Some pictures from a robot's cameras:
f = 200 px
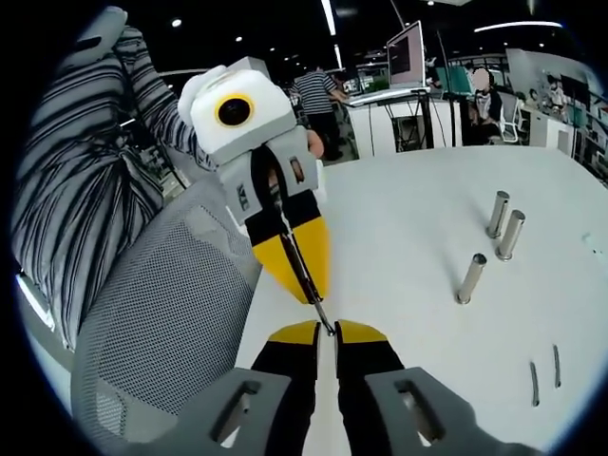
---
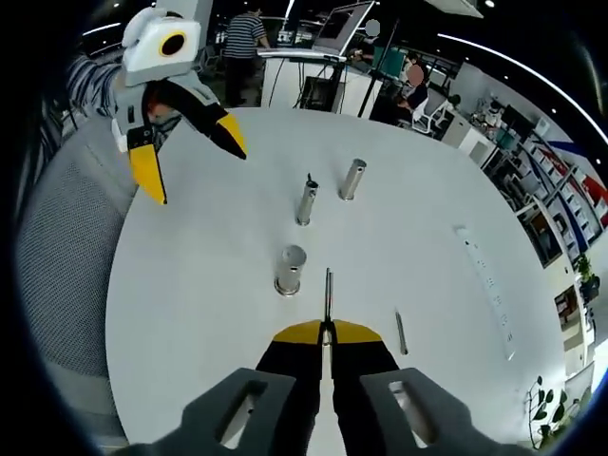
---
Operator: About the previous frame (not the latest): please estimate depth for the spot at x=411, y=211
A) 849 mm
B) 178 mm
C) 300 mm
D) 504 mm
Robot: C)
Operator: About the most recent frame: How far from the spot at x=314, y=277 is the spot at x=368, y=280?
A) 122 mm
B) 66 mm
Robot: B)
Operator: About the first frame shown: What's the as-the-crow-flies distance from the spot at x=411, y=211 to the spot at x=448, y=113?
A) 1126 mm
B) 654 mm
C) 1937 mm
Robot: C)
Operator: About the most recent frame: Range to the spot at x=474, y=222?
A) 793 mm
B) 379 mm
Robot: B)
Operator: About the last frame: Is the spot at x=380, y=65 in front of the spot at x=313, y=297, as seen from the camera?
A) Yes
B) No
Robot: B)
